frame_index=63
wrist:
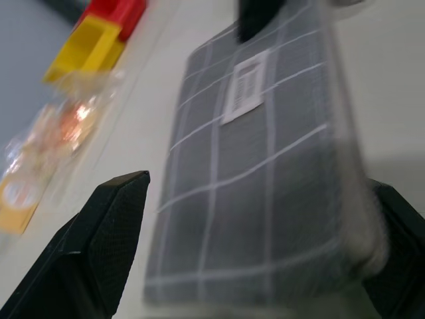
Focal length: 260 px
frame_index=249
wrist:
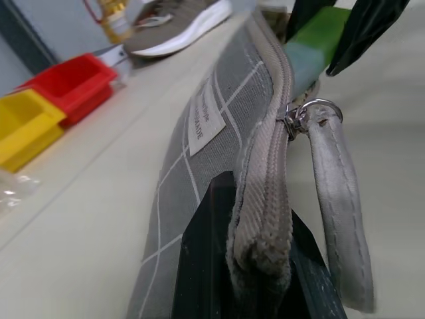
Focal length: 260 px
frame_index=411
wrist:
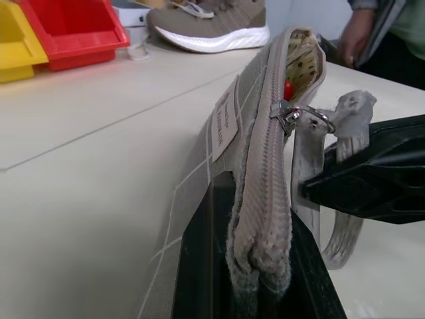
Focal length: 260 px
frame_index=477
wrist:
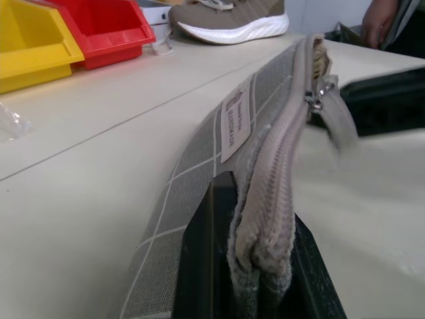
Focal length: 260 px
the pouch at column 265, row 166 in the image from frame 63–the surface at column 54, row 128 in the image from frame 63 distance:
39.2 centimetres
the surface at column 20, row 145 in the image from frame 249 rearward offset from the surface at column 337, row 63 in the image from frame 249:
22.5 centimetres
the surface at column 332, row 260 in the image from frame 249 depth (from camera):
6.6 centimetres
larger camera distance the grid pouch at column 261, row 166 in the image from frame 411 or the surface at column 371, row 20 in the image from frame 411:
the surface at column 371, row 20 in the image from frame 411
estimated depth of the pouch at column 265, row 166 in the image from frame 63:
10.7 centimetres
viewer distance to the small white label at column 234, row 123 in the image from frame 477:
12.9 centimetres
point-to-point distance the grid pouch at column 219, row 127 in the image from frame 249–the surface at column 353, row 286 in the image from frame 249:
8.0 centimetres
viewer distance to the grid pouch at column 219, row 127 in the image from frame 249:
12.1 centimetres
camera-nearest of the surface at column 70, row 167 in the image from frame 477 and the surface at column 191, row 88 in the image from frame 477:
the surface at column 70, row 167 in the image from frame 477
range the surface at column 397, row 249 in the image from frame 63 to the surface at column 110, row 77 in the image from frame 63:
43.6 centimetres
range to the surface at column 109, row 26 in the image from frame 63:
47.6 centimetres
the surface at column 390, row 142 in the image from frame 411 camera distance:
8.7 centimetres
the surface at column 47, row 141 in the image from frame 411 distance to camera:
23.3 centimetres
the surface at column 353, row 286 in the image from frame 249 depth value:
6.4 centimetres
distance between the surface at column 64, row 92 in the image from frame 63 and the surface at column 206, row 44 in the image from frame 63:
30.2 centimetres
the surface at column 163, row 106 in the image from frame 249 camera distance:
34.4 centimetres
